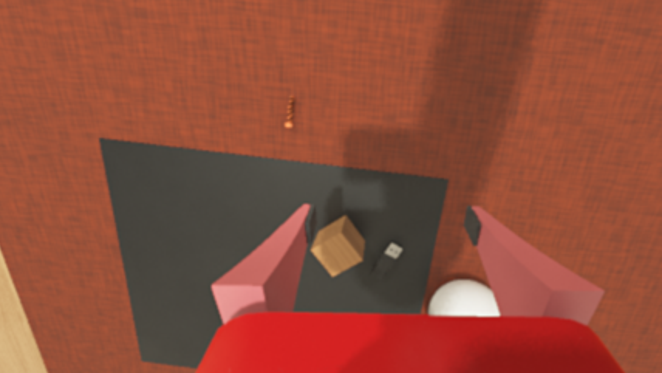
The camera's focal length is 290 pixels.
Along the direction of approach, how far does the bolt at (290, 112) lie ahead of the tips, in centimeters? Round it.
10cm
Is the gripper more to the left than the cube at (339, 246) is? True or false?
False
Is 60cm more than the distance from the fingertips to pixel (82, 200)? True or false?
True
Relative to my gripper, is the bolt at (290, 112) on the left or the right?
Left
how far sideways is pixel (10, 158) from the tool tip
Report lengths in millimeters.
Left 338mm
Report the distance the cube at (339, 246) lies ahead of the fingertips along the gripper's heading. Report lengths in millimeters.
61mm
